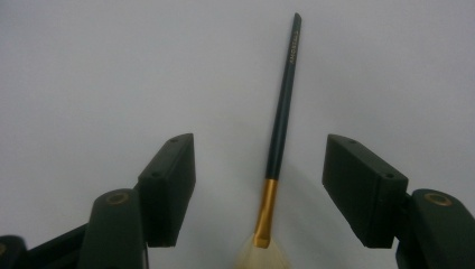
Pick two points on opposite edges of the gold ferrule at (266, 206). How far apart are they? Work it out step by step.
Physical span ≈ 3.6 cm
Edges: (260, 247), (271, 180)
Span in the image = √((271 − 260)² + (247 − 180)²) = 68 px
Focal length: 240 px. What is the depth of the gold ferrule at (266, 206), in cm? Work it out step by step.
Depth = focal length × physical span / span in the image = 240 × 3.6 / 68 = 12.7 cm
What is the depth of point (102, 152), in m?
0.15
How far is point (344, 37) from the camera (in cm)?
16.2
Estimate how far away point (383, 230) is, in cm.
7.1
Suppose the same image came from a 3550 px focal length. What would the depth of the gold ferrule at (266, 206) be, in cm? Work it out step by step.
Depth = focal length × physical span / span in the image = 3550 × 3.6 / 68 = 187.9 cm
